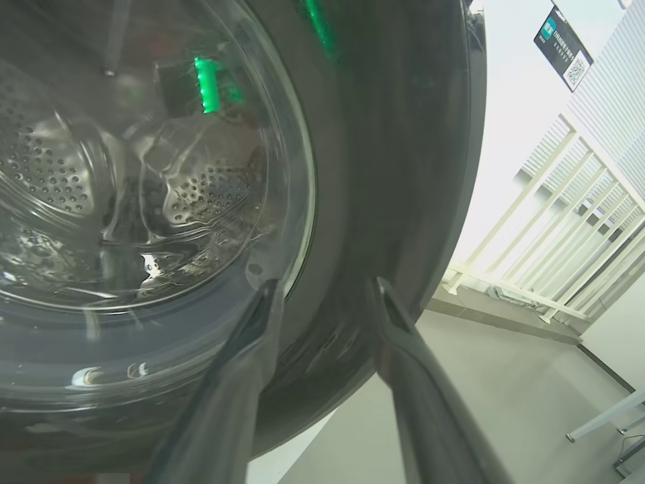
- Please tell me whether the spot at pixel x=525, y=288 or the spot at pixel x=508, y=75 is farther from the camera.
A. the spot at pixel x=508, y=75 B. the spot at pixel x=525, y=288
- B.
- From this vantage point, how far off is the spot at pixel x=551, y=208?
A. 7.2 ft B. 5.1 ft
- B.
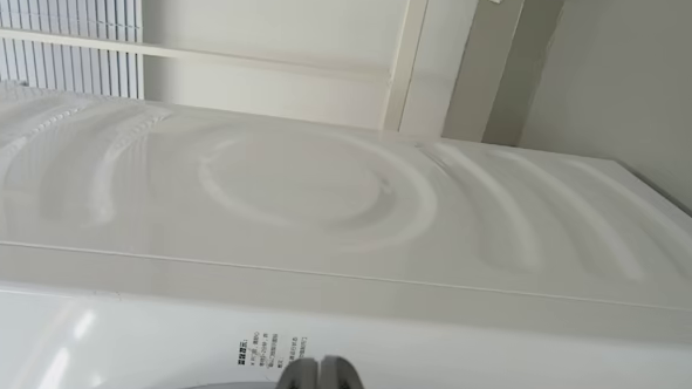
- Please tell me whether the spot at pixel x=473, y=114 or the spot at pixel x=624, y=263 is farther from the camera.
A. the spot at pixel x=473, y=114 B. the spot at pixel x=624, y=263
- A.
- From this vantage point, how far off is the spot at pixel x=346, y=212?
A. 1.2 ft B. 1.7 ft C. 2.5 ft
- B.
